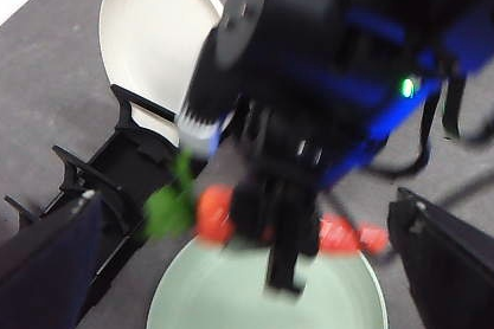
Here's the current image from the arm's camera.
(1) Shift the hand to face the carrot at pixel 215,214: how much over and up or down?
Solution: In its own frame, the gripper should go toward the carrot at pixel 215,214 by 1.9 cm left and 10.6 cm down.
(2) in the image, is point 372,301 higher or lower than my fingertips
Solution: Point 372,301 is lower in the image.
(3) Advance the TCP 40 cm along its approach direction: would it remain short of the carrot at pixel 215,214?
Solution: no
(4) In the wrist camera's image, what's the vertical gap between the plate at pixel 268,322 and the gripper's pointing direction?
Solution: The end-effector-frame vertical offset from the gripper line to the plate at pixel 268,322 comes out to 26.3 cm down.
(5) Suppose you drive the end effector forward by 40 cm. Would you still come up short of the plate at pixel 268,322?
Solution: no
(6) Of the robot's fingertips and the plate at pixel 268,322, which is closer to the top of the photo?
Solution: The robot's fingertips are closer to the top edge than the plate at pixel 268,322.
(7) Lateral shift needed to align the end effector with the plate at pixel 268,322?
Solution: Lining my fingers up with the plate at pixel 268,322 takes a sideways move of 1.8 cm right.
